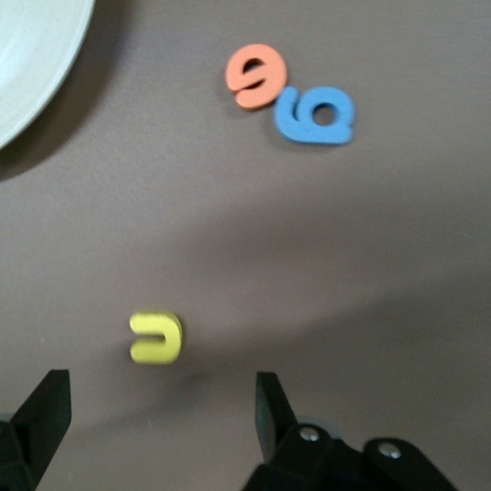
Is the orange foam letter at 257,76 situated within 0.059 meters of the tips of the gripper's fingers, straight-line? True or false? Answer: False
Hey, how would you shift the orange foam letter at 257,76 so it ends up where the blue foam letter at 316,115 is? Use the camera's left/right, up/down and forward/back. Report lengths in metres. Positive means right and up and forward. Answer: +0.03, -0.02, +0.01
